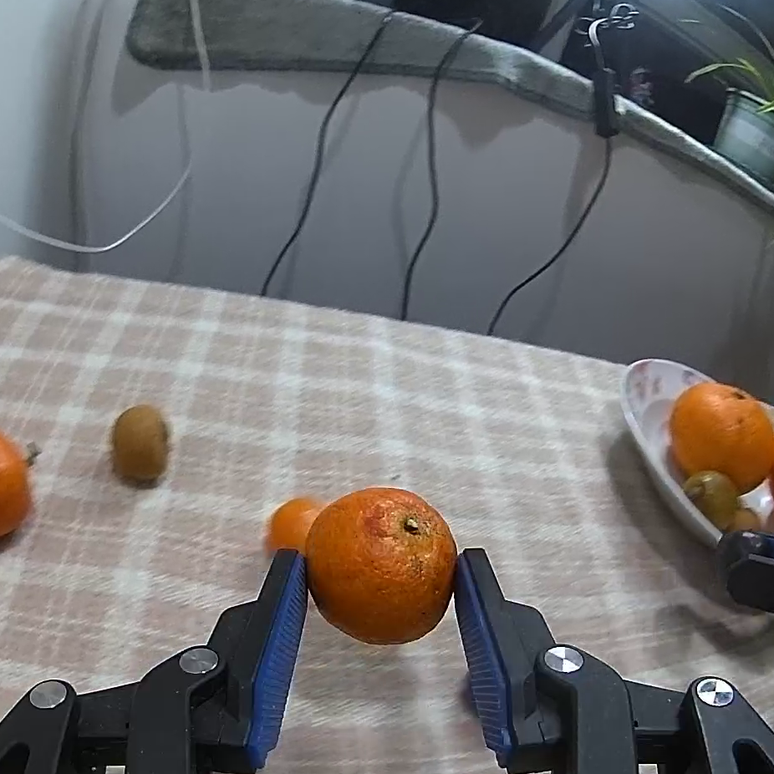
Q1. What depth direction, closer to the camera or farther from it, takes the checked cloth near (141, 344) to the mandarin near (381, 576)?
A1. closer

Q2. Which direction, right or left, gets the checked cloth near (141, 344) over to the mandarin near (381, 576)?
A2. right

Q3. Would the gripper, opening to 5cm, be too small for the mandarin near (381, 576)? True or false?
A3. false

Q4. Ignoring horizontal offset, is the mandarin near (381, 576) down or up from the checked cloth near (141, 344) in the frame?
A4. down

